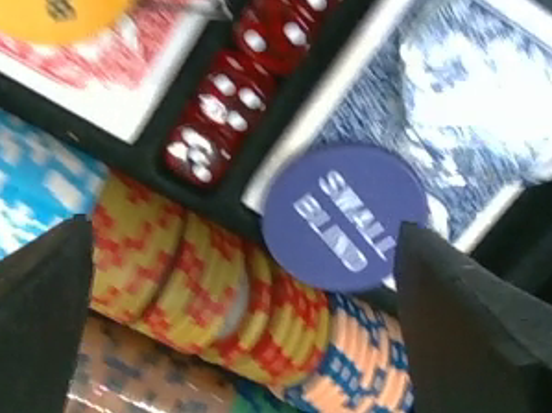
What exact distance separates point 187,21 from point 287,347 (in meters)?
0.098

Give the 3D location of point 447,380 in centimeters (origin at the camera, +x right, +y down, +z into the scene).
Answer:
(2.5, 2.5, 10.7)

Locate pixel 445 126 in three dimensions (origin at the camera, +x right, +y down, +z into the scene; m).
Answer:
(0.045, -0.021, 0.191)

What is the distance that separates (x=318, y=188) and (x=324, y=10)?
49 mm

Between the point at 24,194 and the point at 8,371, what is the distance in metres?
0.093

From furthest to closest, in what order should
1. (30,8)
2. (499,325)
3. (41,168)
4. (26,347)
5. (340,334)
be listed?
(340,334) → (41,168) → (30,8) → (26,347) → (499,325)

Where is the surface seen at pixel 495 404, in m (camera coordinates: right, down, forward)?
(0.025, 0.023, 0.084)

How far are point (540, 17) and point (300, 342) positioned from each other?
111 mm

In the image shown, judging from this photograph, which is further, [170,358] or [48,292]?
[170,358]

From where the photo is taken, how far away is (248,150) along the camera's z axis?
20.5 centimetres

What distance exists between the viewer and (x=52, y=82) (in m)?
0.193

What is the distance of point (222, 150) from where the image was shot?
20.3 centimetres

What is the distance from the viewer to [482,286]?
4.13 inches

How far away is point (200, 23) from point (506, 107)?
0.083 metres

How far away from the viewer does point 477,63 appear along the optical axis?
0.182 m

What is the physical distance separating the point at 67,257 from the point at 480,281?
0.072m

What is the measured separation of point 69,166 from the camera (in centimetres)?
19.6

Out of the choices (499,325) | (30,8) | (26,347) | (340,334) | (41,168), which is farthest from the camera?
(340,334)

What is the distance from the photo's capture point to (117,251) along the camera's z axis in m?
0.196

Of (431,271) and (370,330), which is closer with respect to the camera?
(431,271)

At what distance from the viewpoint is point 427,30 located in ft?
0.588

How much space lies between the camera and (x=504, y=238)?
0.688 feet
